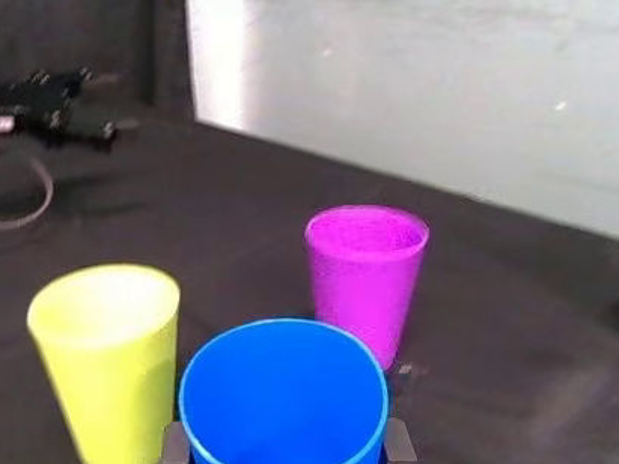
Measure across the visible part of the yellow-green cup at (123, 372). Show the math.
True span ≈ 5.3 cm
Edge pixels: (46, 368), (174, 375)
Apparent span = √((174 - 46)² + (375 - 368)²) = 128 px
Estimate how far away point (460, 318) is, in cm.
38.7
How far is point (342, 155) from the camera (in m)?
1.036
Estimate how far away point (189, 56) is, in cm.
109.7
